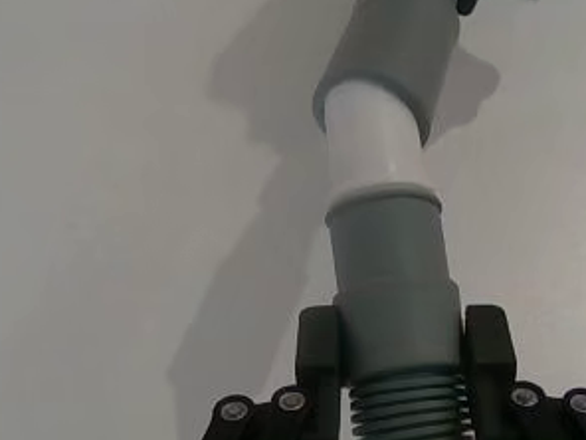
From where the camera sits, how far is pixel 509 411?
14.7 cm

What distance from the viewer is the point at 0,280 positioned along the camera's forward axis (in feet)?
0.846

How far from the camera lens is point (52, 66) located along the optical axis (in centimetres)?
30.8

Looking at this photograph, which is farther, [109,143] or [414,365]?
[109,143]

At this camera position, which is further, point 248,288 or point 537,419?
point 248,288

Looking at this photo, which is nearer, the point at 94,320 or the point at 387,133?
the point at 387,133

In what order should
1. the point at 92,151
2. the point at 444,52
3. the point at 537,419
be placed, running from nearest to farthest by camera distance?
1. the point at 537,419
2. the point at 444,52
3. the point at 92,151

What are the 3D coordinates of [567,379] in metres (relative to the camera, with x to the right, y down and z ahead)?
(0.090, 0.052, 0.245)

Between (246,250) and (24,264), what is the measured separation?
71mm

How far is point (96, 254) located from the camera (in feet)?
0.869

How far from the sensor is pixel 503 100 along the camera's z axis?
0.304 m

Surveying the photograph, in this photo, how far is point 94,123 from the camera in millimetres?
294

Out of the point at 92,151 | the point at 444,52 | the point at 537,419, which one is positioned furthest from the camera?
the point at 92,151

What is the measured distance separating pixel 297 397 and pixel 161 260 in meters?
0.121

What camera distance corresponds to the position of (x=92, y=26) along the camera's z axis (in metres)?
0.320

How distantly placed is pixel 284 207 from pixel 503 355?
0.139 metres

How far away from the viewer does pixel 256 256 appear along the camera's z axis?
0.881 feet

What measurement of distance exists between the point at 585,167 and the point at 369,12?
0.422 feet

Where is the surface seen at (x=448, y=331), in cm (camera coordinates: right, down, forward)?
(3.3, 2.4, 16.1)

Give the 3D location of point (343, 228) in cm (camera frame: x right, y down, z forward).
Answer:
(1.1, 0.2, 17.3)

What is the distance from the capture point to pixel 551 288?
263 millimetres

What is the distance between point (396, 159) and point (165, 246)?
116mm

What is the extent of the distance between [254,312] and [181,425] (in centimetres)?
4.3
